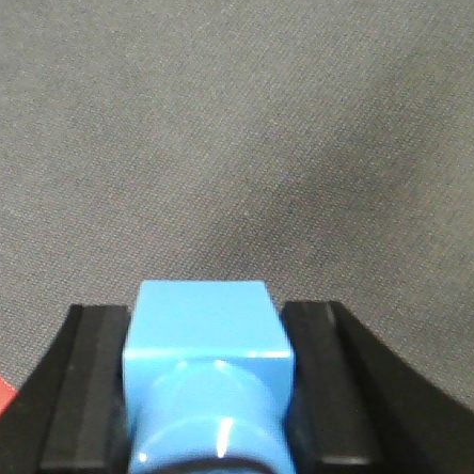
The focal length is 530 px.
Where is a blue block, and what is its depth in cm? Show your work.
Position in the image: (209, 357)
Edge pixels: (124, 377), (291, 377)
Size in pixels = 291 - 124 = 167 px
Real size ≈ 2.8 cm
Depth = focal length × real size / size in pixels = 530 × 2.8 / 167 = 8.9 cm
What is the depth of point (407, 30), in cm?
28.4
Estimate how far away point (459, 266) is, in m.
0.262
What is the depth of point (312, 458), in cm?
7.4
